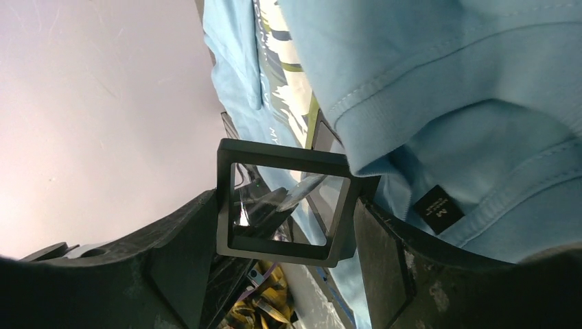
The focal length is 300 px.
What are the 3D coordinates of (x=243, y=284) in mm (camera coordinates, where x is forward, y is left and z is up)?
(236, 39, -95)

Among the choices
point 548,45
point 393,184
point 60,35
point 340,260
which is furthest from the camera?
point 60,35

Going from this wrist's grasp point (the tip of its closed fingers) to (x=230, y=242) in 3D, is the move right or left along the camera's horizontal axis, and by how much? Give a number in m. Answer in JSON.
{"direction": "left", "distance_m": 0.031}

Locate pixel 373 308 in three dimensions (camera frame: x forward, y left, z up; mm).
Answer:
(110, -30, -53)

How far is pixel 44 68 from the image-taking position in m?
0.553

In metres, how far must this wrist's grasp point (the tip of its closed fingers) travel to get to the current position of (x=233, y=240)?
0.042

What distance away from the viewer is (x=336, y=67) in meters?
0.093

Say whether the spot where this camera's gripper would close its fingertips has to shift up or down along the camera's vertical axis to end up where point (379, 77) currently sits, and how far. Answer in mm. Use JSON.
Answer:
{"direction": "up", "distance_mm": 44}

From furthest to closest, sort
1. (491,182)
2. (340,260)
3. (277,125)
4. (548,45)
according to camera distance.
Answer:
(277,125) → (340,260) → (491,182) → (548,45)

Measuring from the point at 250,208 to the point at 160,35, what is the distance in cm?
58.1

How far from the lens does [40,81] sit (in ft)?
1.835

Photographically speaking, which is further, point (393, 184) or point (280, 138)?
point (280, 138)

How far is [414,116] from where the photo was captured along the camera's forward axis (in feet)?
0.313

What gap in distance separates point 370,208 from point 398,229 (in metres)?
0.023

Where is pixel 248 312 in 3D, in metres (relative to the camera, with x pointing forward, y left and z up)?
(0.745, 0.113, -0.372)

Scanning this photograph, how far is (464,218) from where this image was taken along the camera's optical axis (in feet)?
0.413

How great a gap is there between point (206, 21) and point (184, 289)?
44.7cm

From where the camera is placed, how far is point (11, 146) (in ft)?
1.930

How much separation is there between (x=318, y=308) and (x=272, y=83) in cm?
39.7

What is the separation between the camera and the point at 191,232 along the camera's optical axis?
102 mm

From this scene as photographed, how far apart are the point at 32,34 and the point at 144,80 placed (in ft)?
0.618

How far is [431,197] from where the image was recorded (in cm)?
13.3

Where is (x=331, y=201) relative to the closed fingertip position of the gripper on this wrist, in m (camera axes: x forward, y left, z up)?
(0.004, -0.023, -0.002)

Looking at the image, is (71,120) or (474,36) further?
(71,120)

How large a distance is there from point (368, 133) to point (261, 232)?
0.101 m

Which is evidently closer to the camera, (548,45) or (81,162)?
(548,45)

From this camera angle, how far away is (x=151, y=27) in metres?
0.593
